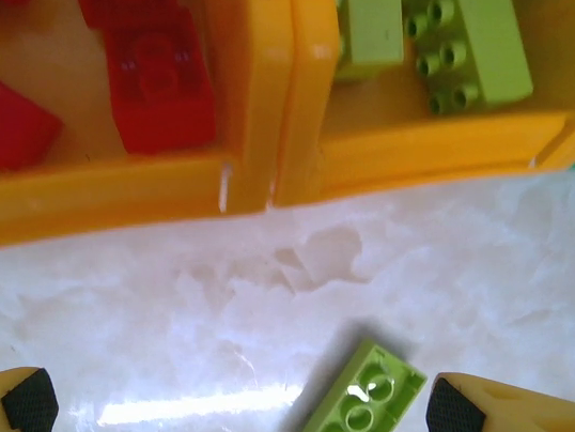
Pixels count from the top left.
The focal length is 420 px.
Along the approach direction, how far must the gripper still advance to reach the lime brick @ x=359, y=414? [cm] 6.5 cm or so.
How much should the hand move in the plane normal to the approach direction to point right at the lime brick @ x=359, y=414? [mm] You'd move 54 mm right and 82 mm down.
